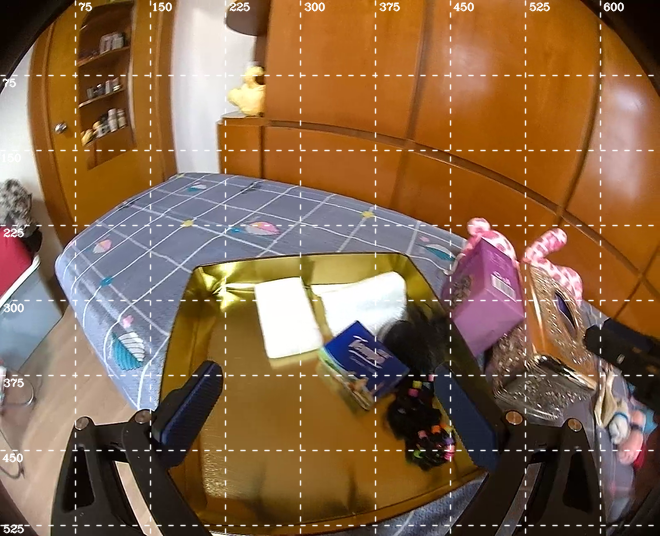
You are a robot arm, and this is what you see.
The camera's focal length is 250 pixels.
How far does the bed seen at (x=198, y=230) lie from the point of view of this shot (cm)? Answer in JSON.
{"value_cm": 43.5}

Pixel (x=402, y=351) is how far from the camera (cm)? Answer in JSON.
{"value_cm": 24.0}

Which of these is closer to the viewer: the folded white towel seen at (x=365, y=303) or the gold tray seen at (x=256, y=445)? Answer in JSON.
{"value": "gold tray"}

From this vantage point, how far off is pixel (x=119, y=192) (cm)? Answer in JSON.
{"value_cm": 119.1}

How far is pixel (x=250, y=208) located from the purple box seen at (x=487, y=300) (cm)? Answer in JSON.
{"value_cm": 47.2}

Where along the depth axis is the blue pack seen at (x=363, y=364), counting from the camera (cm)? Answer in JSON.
{"value_cm": 22.3}

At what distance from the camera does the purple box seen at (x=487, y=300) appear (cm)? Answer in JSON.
{"value_cm": 21.4}

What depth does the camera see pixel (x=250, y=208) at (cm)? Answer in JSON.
{"value_cm": 50.6}

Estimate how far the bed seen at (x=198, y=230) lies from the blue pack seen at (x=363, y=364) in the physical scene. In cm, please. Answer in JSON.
{"value_cm": 39.7}

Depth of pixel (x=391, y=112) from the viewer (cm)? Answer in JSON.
{"value_cm": 43.4}

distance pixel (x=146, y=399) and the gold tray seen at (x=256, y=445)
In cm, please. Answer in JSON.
{"value_cm": 13.9}

